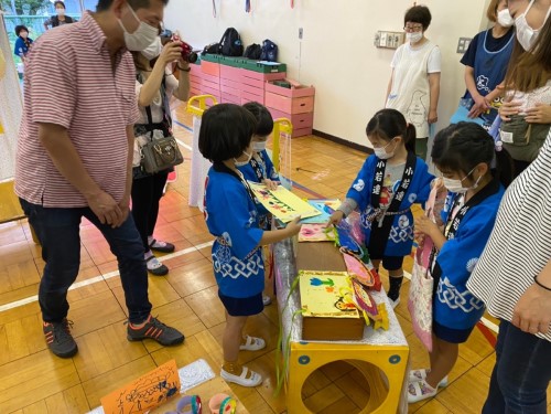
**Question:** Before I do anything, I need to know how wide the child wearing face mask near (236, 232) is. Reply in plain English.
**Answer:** For the child wearing face mask near (236, 232), the width is 33.8 centimeters.

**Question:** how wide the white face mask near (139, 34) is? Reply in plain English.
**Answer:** The white face mask near (139, 34) is approximately 17.3 centimeters in width.

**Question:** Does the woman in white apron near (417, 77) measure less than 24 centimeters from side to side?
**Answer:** No

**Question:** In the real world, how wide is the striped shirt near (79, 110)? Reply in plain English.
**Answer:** The estimated width of the striped shirt near (79, 110) is 42.5 centimeters.

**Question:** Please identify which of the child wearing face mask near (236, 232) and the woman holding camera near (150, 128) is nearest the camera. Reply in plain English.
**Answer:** Between the child wearing face mask near (236, 232) and the woman holding camera near (150, 128), the one that comes first in depth is the child wearing face mask.

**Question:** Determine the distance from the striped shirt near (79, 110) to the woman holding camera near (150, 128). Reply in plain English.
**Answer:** Measured in 3D, the distance from the striped shirt near (79, 110) to the woman holding camera near (150, 128) is 97.8 centimeters.

